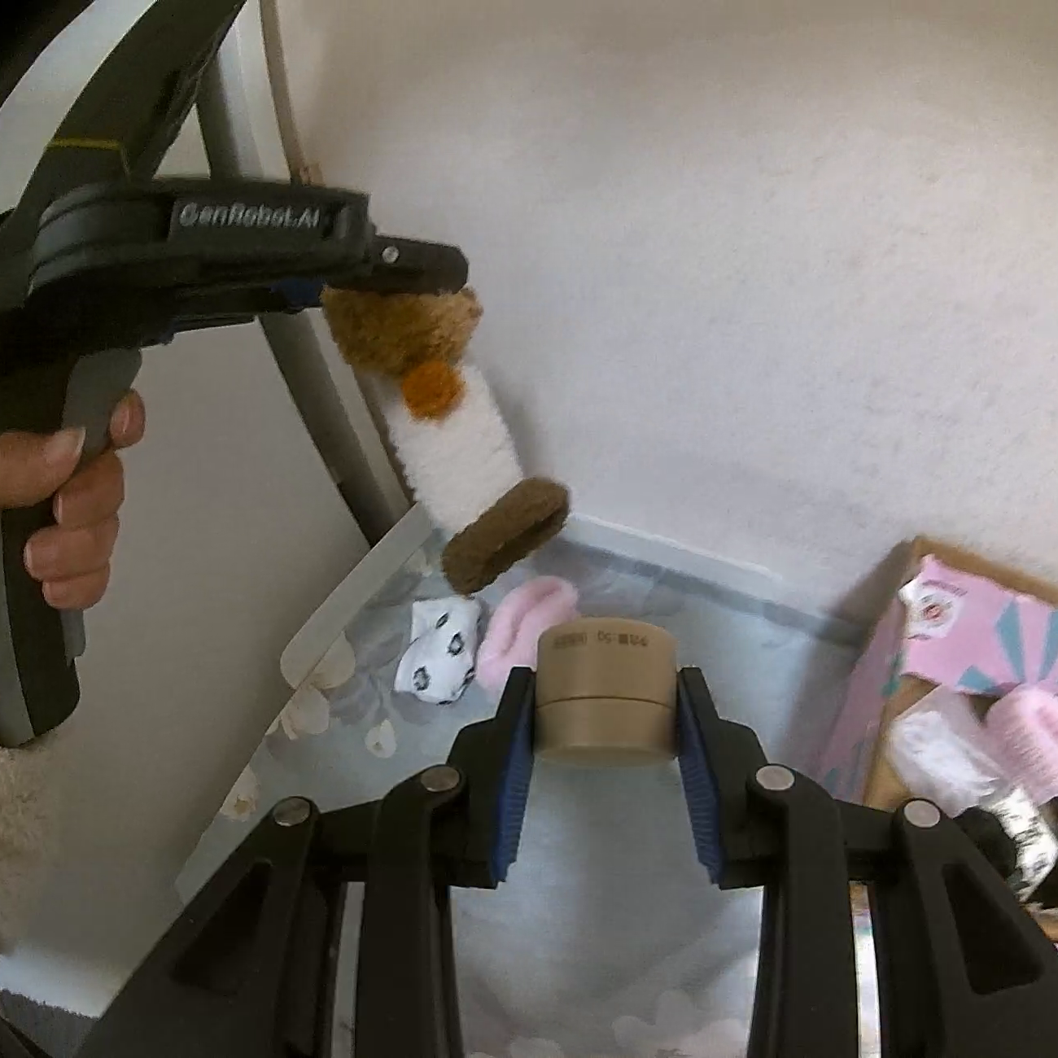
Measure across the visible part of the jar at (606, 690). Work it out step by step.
Actual size ~ 3.2 cm
Edge pixels: (535, 689), (677, 691)
Size in the image = sqrt((677 - 535)**2 + (691 - 689)**2) = 142 px
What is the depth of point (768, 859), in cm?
6.1
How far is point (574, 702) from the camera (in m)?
0.101
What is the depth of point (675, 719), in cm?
10.8
